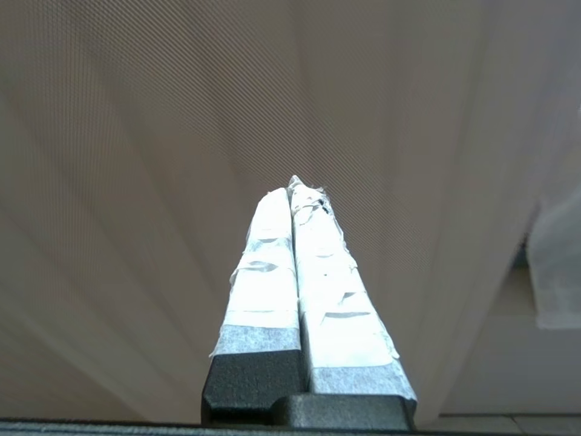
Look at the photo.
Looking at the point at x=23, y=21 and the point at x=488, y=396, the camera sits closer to the point at x=23, y=21.
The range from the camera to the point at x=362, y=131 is 26.6 centimeters.
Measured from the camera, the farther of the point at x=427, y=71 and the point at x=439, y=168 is the point at x=439, y=168.
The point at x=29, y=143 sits 26.5 centimeters from the camera.
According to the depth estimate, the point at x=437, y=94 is 24.8 centimeters from the camera.
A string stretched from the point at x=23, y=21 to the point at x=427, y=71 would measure 23.5 centimeters.
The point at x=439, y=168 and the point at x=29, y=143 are 30.0 centimeters apart.
